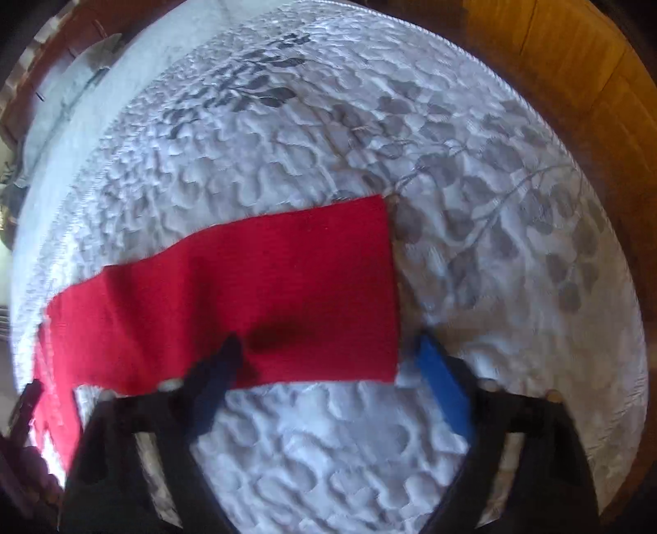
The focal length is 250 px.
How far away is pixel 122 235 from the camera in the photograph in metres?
0.132

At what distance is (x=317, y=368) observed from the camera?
0.321 ft

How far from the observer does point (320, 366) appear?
9.8 centimetres

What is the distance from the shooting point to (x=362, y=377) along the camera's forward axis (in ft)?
0.312

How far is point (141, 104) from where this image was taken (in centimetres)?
17.6

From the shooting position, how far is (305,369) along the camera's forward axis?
0.099 meters
